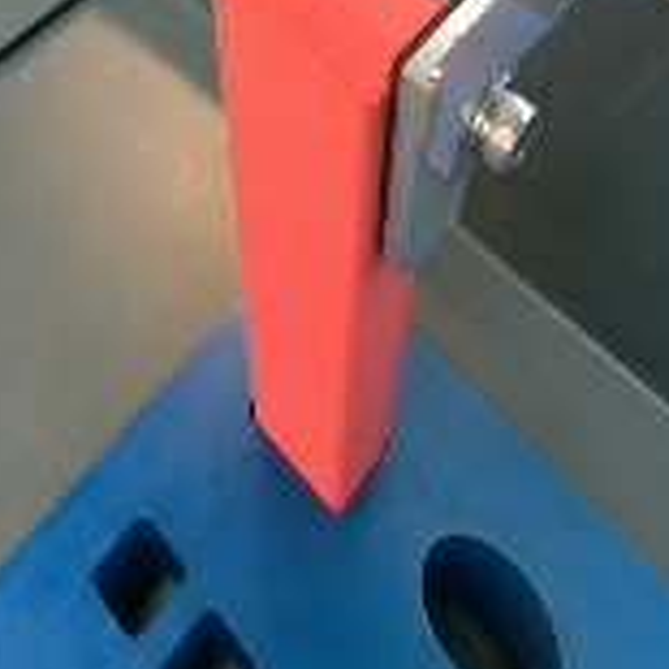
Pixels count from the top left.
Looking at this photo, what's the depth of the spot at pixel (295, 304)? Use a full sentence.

In this image, the depth of the spot at pixel (295, 304) is roughly 16.0 cm.

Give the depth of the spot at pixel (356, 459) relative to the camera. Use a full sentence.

The spot at pixel (356, 459) appears at a camera distance of 20.3 cm.

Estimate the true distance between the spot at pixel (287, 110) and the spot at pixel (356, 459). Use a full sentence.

A straight line from the spot at pixel (287, 110) to the spot at pixel (356, 459) would be 10.1 cm long.

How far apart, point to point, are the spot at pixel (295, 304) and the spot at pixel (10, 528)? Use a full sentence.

A string stretched from the spot at pixel (295, 304) to the spot at pixel (10, 528) would measure 17.0 cm.

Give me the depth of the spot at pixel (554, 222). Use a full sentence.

From where the picture was taken, the spot at pixel (554, 222) is about 30.0 cm away.

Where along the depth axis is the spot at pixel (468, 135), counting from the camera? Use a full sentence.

In this image, the depth of the spot at pixel (468, 135) is roughly 11.2 cm.

